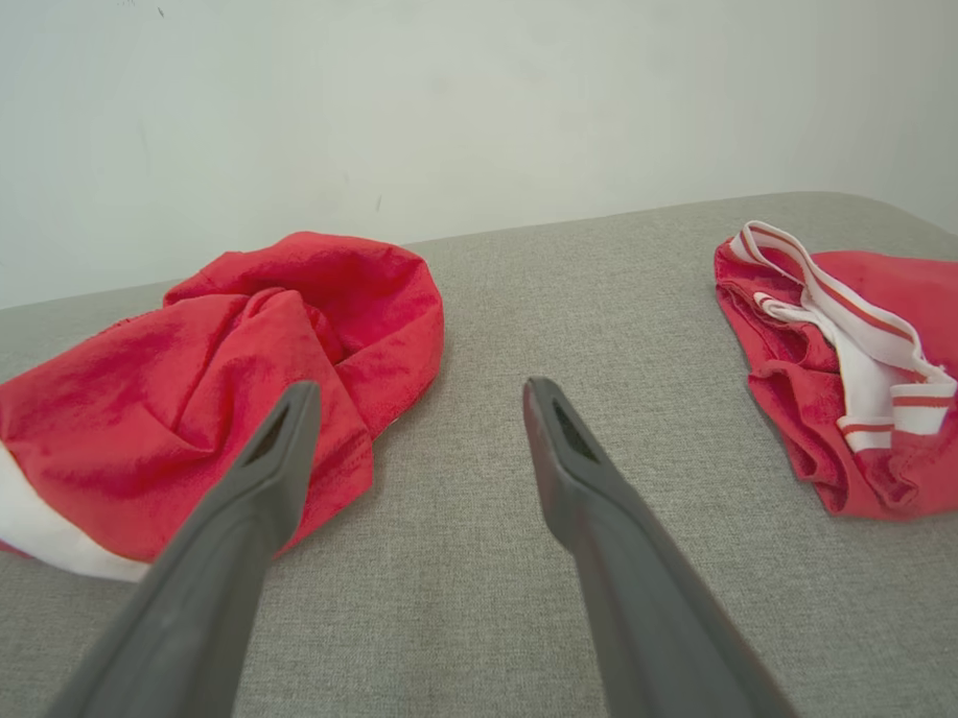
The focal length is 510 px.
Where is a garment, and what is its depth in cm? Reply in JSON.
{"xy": [101, 439], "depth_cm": 17.6}
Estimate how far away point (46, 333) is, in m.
0.436
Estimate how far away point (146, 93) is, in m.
0.582
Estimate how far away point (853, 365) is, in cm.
21.7
